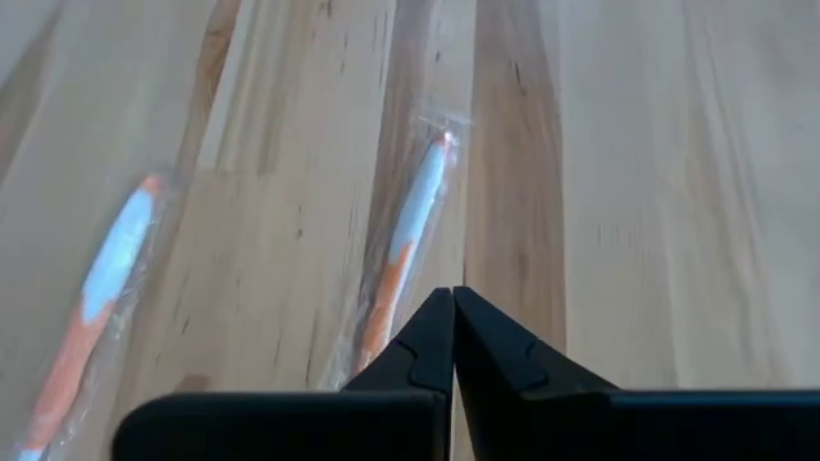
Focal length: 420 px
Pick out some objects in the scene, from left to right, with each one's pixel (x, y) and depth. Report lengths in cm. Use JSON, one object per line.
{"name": "orange and white toothbrush", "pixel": [118, 254], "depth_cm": 18.3}
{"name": "orange and white toothbrush", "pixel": [428, 185], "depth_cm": 19.1}

